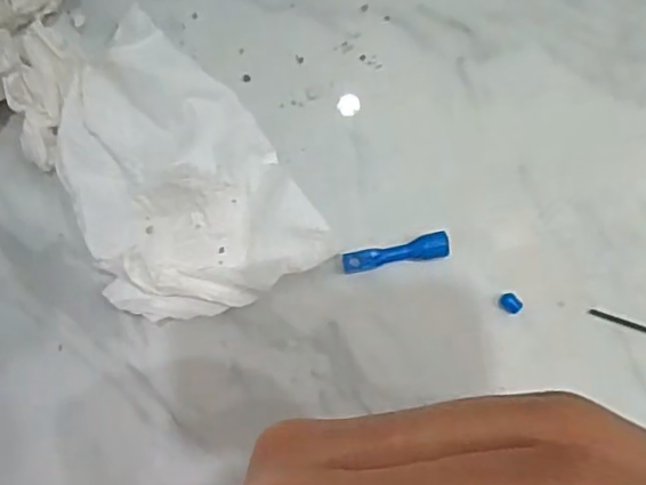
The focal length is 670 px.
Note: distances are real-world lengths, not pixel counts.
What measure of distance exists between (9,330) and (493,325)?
18.4cm

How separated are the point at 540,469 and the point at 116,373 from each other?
0.184 metres

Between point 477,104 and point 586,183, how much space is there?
49 mm

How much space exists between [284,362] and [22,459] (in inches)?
4.25

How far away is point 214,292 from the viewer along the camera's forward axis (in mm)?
248

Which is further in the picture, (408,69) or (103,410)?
(408,69)

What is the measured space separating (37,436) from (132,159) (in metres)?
0.113

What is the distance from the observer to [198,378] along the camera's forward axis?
248mm

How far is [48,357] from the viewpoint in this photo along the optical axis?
24.4 cm

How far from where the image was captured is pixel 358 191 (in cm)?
26.9

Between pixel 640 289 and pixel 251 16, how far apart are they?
17.9 cm

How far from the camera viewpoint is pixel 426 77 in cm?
28.0

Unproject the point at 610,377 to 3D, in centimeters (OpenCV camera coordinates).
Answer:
(10.1, 5.0, 26.0)

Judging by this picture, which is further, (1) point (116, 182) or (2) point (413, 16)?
(2) point (413, 16)

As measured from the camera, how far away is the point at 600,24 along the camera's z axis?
0.950 feet

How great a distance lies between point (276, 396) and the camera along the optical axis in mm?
248

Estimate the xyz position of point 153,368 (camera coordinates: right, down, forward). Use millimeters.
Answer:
(-65, 48, 247)

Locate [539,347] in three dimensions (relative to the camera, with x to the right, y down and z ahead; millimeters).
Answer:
(76, 40, 259)

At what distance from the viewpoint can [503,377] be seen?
255 millimetres

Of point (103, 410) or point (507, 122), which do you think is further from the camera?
point (507, 122)

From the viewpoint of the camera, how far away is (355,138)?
0.275 meters
